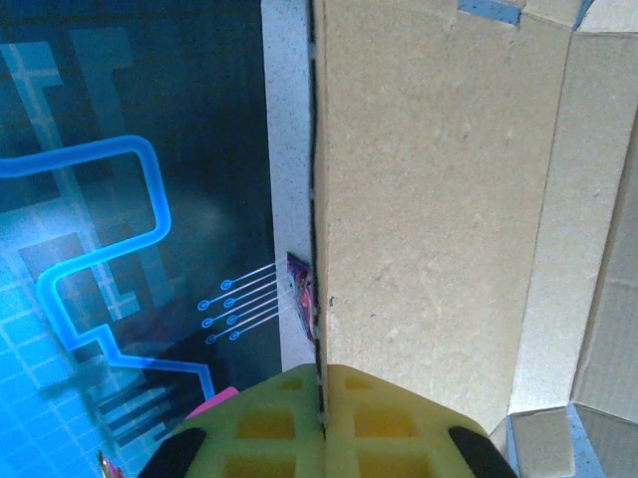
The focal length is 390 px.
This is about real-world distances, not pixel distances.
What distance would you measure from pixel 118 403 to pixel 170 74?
44.6cm

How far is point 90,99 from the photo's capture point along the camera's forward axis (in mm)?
354

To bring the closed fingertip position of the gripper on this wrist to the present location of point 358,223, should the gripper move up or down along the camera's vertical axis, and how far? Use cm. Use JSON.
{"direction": "up", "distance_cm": 3.9}

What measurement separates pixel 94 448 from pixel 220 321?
0.25 meters

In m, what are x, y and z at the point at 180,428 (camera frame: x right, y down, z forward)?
(-0.023, 0.031, 0.065)

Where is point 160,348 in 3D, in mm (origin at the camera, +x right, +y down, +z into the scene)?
(-225, 148, 547)

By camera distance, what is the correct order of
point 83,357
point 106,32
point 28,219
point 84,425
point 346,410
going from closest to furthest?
point 346,410, point 106,32, point 28,219, point 83,357, point 84,425

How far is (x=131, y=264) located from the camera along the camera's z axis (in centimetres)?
45.8

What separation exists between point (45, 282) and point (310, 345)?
372mm

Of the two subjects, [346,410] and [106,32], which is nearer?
[346,410]

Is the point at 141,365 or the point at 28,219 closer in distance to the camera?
the point at 28,219

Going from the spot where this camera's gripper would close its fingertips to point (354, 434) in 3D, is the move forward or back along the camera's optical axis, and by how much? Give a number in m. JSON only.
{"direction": "back", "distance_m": 0.029}

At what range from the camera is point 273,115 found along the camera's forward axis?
46.8 cm

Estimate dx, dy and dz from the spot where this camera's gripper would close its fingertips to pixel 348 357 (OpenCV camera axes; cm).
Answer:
(0.6, -0.5, 0.8)

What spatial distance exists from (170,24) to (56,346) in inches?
14.68

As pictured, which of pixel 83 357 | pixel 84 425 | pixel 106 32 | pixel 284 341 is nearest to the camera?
pixel 106 32

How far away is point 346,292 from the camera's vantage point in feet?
0.31

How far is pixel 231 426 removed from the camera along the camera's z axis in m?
0.07

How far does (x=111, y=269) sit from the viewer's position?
445 mm

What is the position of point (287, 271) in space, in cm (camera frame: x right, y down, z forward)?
(-4.6, 4.0, 54.5)

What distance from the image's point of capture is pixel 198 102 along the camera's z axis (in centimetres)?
42.0

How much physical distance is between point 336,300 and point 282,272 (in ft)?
1.69

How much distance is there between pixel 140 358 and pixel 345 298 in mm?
525

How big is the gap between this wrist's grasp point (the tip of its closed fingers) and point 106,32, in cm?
38.0

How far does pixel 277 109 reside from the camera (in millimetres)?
458

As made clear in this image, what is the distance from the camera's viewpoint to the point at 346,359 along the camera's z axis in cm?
10.1

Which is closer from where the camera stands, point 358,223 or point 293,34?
point 358,223
